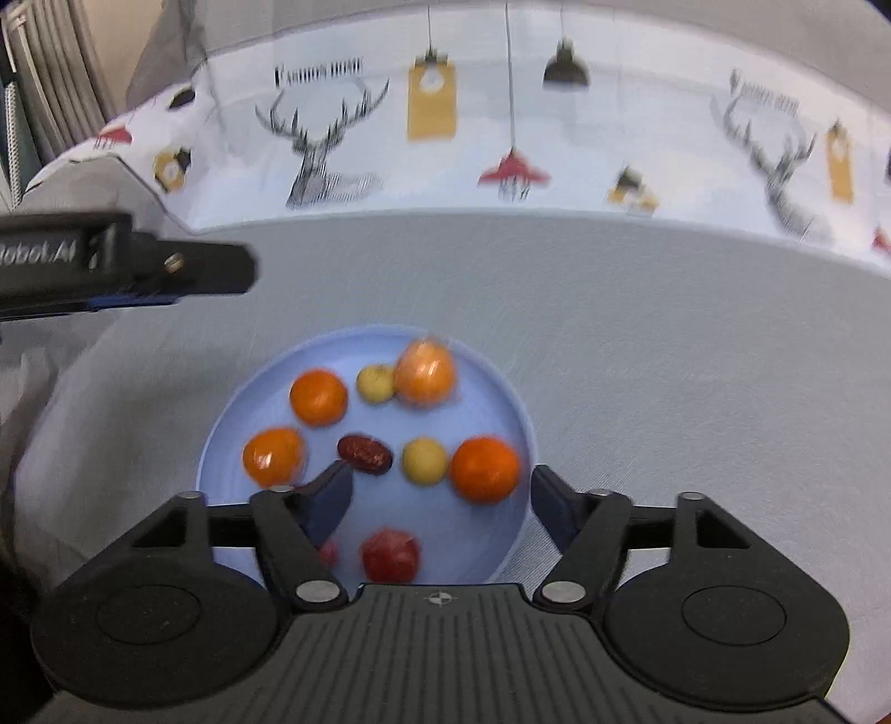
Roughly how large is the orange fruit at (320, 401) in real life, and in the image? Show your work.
Physical size ≈ 3.6 cm
Edge pixels: (306, 372), (332, 423)
Apparent size = √((332 - 306)² + (423 - 372)²) = 57 px
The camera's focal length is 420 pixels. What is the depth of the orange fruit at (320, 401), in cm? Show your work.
Depth = focal length · physical size / apparent size = 420 · 3.6 / 57 = 26.5 cm
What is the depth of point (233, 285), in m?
0.136
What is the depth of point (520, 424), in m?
0.227
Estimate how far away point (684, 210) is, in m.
0.392
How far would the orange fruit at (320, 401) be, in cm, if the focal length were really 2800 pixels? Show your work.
Depth = focal length · physical size / apparent size = 2800 · 3.6 / 57 = 176.8 cm
